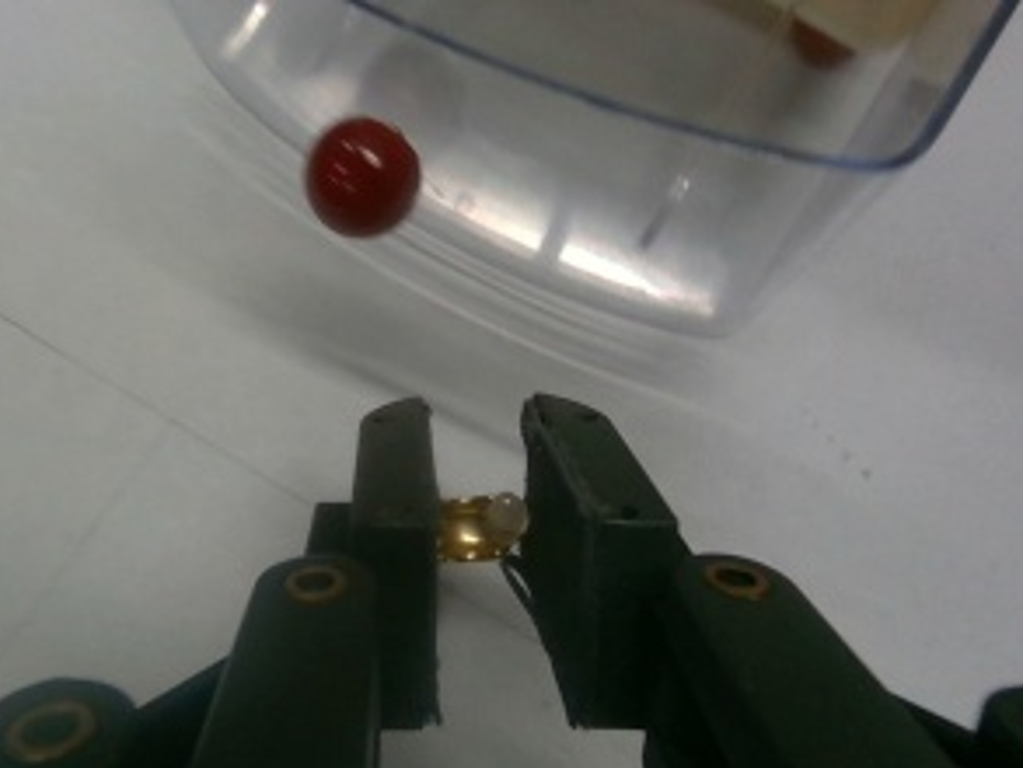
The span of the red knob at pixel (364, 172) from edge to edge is 0.7 inches.
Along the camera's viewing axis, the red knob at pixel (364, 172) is 4.2 inches out.
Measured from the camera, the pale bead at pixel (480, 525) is 3.4 inches away.
